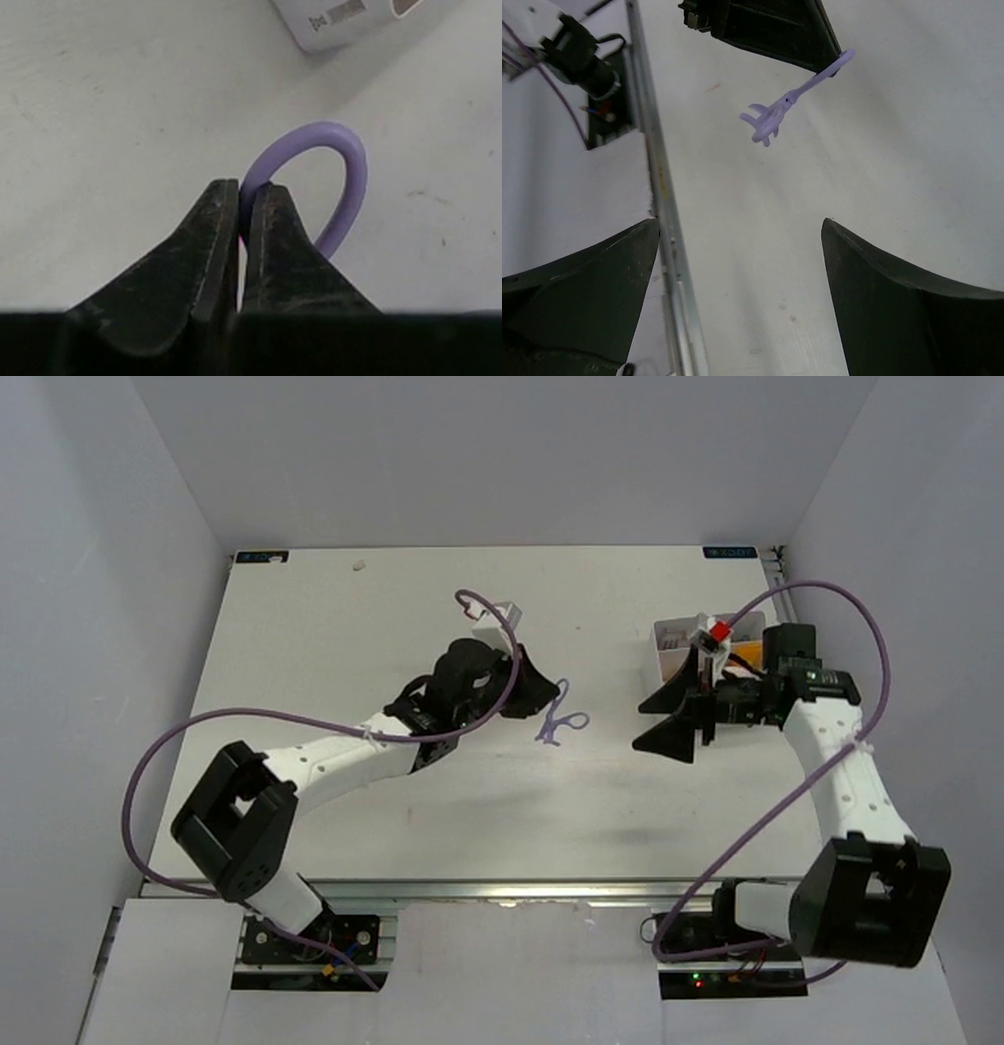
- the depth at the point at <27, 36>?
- Maybe 29.7 cm.
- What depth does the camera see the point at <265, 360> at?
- Approximately 3.4 cm.
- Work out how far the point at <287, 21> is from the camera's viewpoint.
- It's 37.6 cm away.
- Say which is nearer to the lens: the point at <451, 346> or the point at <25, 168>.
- The point at <451, 346> is nearer the lens.
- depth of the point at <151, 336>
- About 7.0 cm from the camera.
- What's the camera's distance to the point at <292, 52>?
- I'd estimate 38.1 cm.
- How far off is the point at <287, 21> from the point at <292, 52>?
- Estimated: 1.7 cm.
